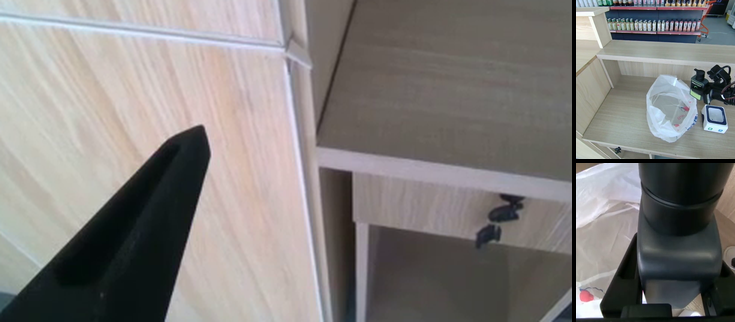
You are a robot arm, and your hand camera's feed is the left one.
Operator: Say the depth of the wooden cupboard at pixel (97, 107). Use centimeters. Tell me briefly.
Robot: 40.3 centimetres.
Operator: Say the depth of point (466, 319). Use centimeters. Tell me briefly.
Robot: 83.4 centimetres.
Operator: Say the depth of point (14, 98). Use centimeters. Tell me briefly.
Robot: 41.8 centimetres.
